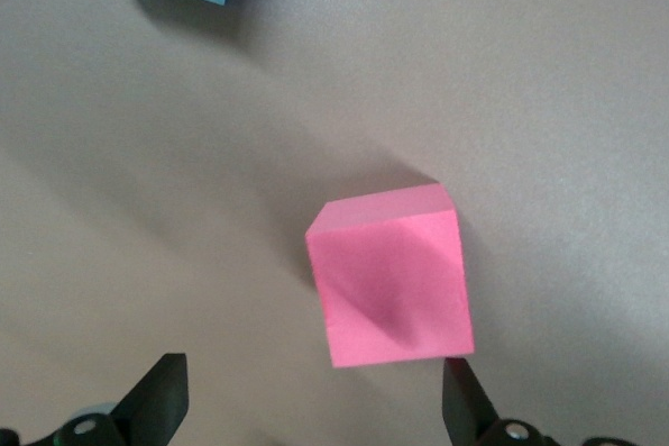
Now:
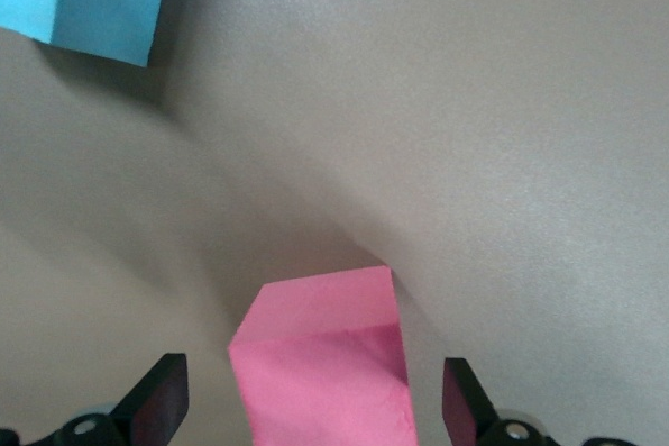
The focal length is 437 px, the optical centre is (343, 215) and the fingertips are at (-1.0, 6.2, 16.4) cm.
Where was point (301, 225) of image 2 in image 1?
[360, 148]
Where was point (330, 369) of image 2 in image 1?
[393, 253]
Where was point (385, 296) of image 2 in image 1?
[440, 198]
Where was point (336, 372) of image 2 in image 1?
[398, 257]
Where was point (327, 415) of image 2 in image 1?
[390, 295]
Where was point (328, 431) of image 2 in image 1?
[391, 310]
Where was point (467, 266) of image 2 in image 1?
[514, 183]
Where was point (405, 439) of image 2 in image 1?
[460, 319]
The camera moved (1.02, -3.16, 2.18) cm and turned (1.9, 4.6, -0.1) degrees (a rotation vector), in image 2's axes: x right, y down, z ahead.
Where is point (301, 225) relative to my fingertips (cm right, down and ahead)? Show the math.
Same point in image 1: (360, 148)
Lens distortion: small
With the camera's turn undone = (360, 148) rotated by (-1.9, -4.6, 0.1) degrees = (325, 163)
Parallax in y = 163 - 225 = -62 px
Pixels from centre = 163 - 215 = -52 px
Depth = (focal length · move down - pixels from centre · move ahead) / parallax = (437 · (-3.16) - (-52) · 2.18) / (-62) = (-1380.92 - (-113.36)) / (-62) = -1267.56 / (-62) = 20.4 cm
Right of the camera = (x - centre x) · depth / focal length = (301 - 343) · 20.4 / 437 = -2.0 cm
Down from the camera = (y - centre y) · depth / focal length = (225 - 215) · 20.4 / 437 = 0.5 cm
Offset = (right, down, depth) - fingertips = (-2.0, 0.5, 20.4) - (-1.0, 6.2, 16.4) = (-1.0, -5.7, 4.0) cm
Between the fingers? no
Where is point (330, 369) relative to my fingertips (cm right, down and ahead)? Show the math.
Same point in image 1: (393, 253)
Lens distortion: small
With the camera's turn undone = (393, 253) rotated by (-1.9, -4.6, 0.1) degrees = (358, 267)
Parallax in y = 267 - 369 = -102 px
Pixels from centre = 267 - 215 = 52 px
Depth = (focal length · move down - pixels from centre · move ahead) / parallax = (437 · (-3.16) - 52 · 2.18) / (-102) = (-1380.92 - 113.36) / (-102) = -1494.28 / (-102) = 14.6 cm
Right of the camera = (x - centre x) · depth / focal length = (330 - 343) · 14.6 / 437 = -0.4 cm
Down from the camera = (y - centre y) · depth / focal length = (369 - 215) · 14.6 / 437 = 5.1 cm
Offset = (right, down, depth) - fingertips = (-0.4, 5.1, 14.6) - (-1.0, 6.2, 16.4) = (0.6, -1.1, -1.8) cm
Between the fingers? maybe
